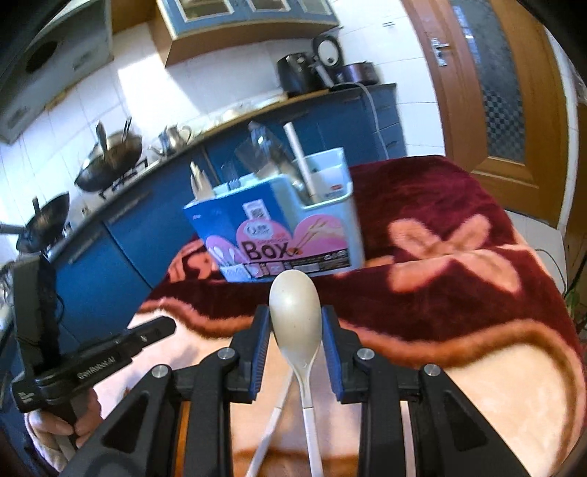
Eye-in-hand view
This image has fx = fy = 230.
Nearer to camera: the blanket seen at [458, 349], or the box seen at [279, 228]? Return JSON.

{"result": "blanket"}

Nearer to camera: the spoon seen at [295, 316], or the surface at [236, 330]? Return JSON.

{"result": "spoon seen at [295, 316]"}

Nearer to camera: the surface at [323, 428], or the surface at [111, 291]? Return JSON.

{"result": "surface at [323, 428]"}

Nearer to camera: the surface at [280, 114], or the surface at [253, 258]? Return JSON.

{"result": "surface at [253, 258]"}

